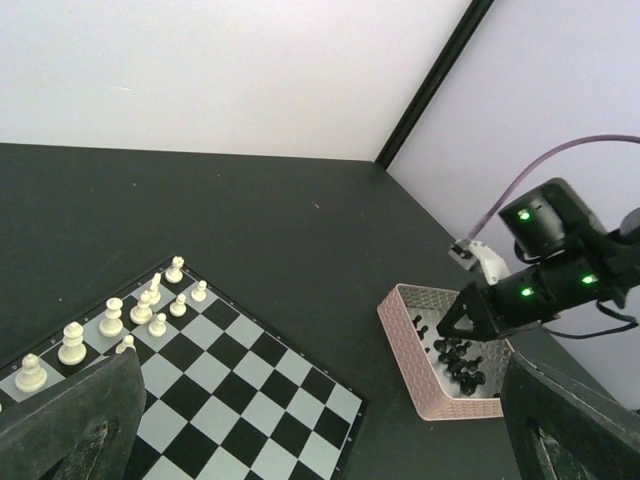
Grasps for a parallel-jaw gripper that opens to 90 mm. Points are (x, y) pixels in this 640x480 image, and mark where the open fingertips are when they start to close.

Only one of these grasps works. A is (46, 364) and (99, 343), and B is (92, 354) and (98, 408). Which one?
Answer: A

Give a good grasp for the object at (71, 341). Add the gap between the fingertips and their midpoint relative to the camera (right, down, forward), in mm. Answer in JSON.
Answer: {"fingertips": [[65, 322], [80, 378]], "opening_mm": 54, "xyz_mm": [-201, 86, 313]}

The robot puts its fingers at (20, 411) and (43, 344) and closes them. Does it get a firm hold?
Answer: No

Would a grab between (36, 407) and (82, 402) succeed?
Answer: No

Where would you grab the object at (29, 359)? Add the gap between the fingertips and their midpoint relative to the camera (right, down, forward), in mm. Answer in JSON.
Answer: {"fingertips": [[5, 379], [52, 374]], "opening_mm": 28, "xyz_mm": [-218, 100, 290]}

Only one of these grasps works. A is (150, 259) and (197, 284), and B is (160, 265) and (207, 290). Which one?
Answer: A

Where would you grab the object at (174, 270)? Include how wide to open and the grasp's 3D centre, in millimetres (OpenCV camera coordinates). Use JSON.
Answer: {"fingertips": [[151, 265], [196, 278]], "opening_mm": 49, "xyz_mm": [-159, 32, 423]}

